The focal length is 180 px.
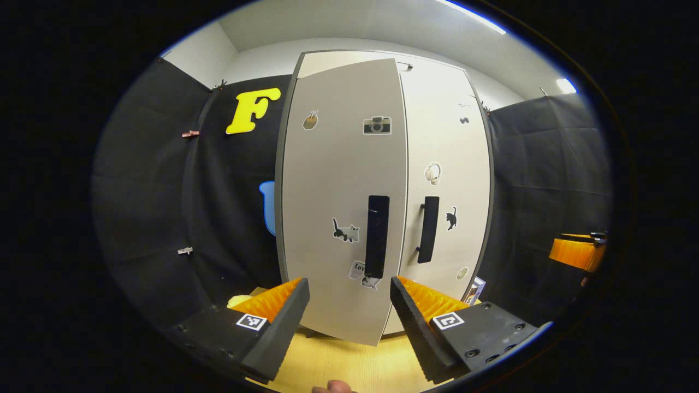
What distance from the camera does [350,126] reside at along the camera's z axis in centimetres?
28.9

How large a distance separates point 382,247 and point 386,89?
1.035ft

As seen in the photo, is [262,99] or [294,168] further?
[262,99]

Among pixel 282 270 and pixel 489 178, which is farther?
pixel 282 270

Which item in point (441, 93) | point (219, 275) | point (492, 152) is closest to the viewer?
point (441, 93)

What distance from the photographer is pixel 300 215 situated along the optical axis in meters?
0.35

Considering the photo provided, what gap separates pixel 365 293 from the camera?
0.29m

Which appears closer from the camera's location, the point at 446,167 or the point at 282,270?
the point at 446,167

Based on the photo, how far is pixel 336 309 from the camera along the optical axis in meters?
0.33

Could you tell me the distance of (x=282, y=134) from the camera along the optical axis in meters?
0.36

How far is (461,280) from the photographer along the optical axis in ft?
1.02

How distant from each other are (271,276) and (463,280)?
894 millimetres

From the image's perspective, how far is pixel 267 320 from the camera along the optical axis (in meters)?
0.07

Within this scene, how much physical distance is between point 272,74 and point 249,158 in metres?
0.66

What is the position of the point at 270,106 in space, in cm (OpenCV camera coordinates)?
(-42.5, -56.8, 75.1)

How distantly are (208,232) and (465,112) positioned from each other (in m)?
1.16

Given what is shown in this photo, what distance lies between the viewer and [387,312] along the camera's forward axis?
0.27 meters

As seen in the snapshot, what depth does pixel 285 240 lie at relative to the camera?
368mm

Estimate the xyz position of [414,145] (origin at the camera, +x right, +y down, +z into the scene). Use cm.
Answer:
(10.6, -9.8, 25.7)

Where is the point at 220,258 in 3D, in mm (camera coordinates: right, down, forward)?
(-696, 372, 705)

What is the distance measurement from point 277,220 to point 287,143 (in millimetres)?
196

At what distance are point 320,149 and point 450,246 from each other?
0.33 meters

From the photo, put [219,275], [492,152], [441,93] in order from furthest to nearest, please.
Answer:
[219,275], [492,152], [441,93]
